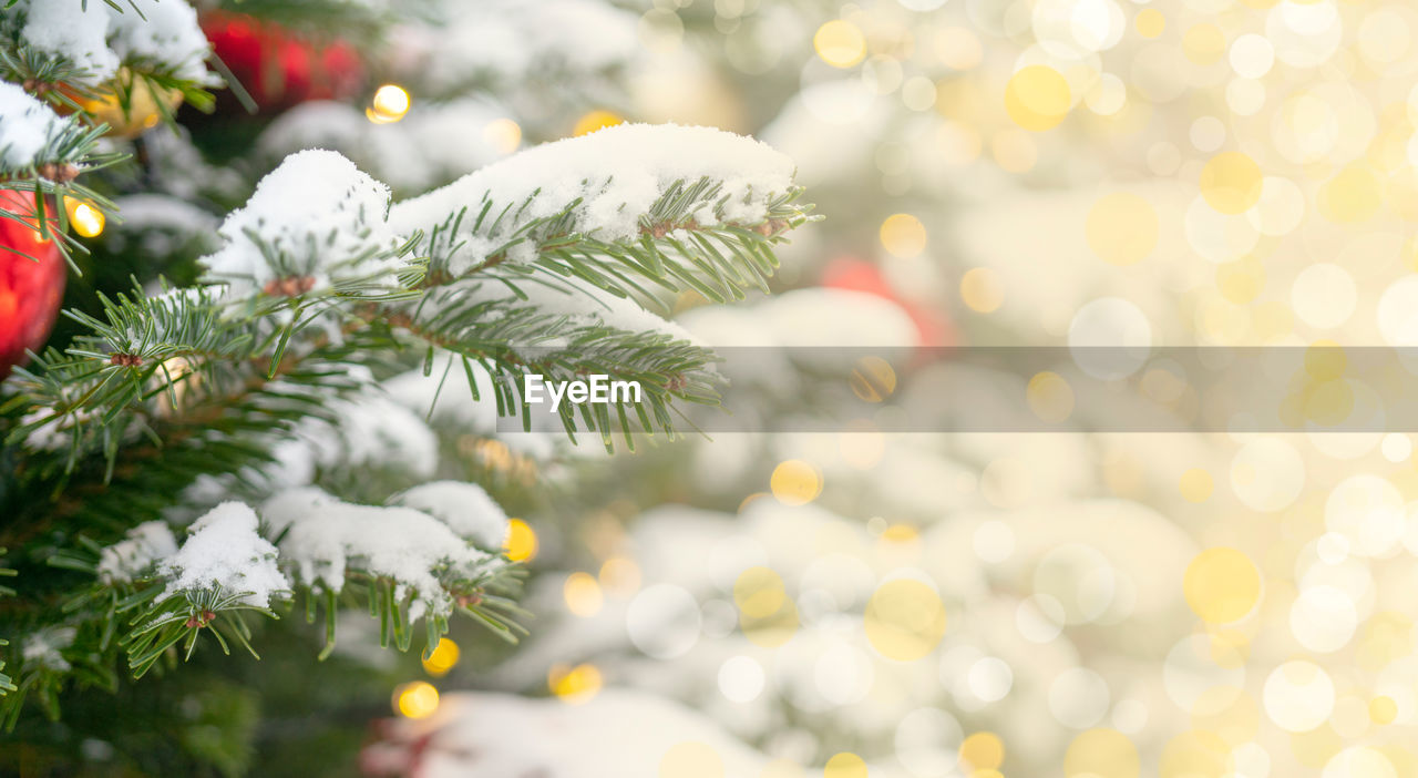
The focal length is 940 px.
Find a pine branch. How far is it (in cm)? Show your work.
Location: (626, 260)
Edge pixels: (415, 246), (815, 217)
Span in the image = √((815 - 415)² + (246 - 217)²) = 401 px
Physical span ≈ 13.2 cm
Distance = focal length × physical span / span in the image = 940 × 13.2 / 401 = 30.9 cm
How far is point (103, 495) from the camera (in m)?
0.392
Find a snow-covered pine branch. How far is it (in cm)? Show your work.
Location: (617, 211)
Edge pixels: (390, 222), (810, 207)
Span in the image = √((810 - 390)² + (222 - 207)²) = 420 px
Physical span ≈ 13.8 cm
Distance = focal length × physical span / span in the image = 940 × 13.8 / 420 = 30.9 cm
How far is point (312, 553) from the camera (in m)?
0.340
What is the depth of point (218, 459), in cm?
41.1
